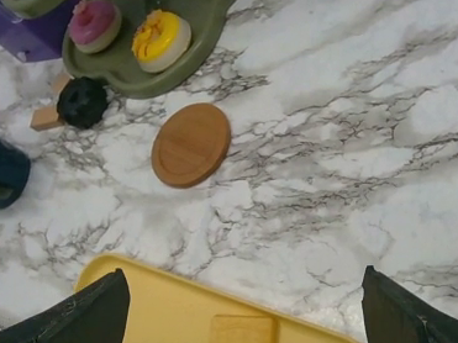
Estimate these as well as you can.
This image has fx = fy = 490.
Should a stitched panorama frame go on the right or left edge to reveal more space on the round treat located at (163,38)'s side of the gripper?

Left.

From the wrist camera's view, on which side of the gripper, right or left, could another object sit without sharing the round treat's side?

Right.

